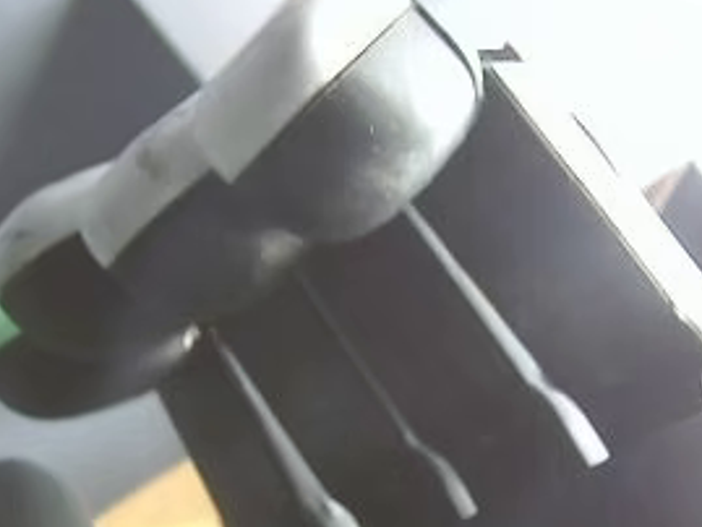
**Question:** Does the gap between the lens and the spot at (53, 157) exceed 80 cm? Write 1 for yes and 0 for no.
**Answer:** 0

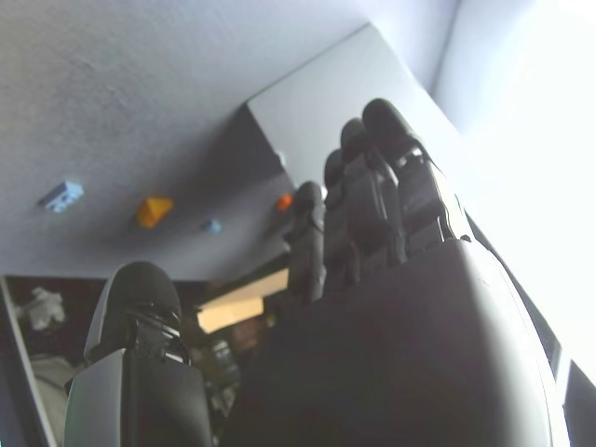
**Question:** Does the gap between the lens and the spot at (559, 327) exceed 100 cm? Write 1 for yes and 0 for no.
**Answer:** 0

